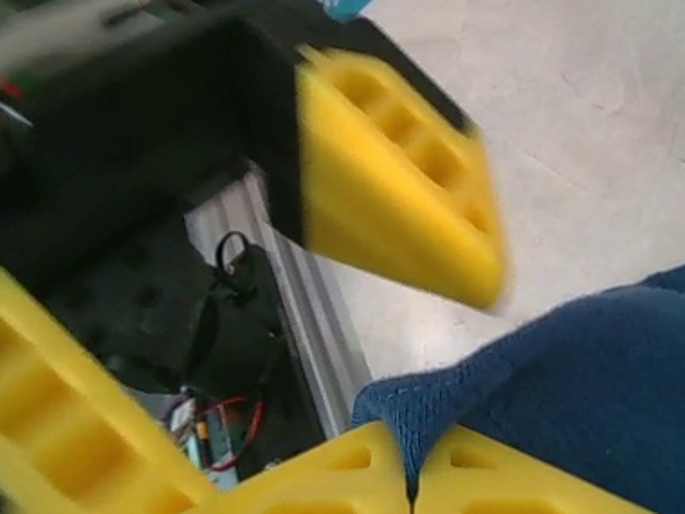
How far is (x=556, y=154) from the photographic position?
42.9 centimetres

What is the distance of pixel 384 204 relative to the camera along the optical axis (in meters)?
0.153

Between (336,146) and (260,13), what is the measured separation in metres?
0.034

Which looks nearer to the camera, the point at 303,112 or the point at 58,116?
the point at 58,116

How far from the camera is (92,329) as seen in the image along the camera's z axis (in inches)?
6.59

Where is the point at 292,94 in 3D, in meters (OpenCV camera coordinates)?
(-0.011, -0.036, 0.155)

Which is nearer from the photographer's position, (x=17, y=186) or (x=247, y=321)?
(x=17, y=186)

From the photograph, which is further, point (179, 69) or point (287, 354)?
point (287, 354)

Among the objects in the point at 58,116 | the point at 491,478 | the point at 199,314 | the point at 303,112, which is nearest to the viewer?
the point at 491,478

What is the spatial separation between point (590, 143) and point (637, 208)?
0.057 metres

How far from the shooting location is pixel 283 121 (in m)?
0.163

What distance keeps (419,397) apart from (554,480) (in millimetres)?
18

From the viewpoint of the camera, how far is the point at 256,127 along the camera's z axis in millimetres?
173

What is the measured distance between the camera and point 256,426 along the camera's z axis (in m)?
0.497

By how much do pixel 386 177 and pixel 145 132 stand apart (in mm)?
52

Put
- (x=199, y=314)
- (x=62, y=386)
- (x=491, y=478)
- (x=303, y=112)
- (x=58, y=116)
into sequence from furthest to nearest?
(x=199, y=314), (x=303, y=112), (x=58, y=116), (x=62, y=386), (x=491, y=478)

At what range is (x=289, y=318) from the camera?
1.722 ft

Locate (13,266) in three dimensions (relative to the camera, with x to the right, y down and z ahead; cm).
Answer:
(-6.4, 0.1, 14.5)

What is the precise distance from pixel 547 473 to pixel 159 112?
0.365ft

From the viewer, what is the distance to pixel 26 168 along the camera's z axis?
13.9cm

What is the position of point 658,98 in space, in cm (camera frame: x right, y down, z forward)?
(18.6, -9.3, 39.6)

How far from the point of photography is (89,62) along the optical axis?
5.56 inches
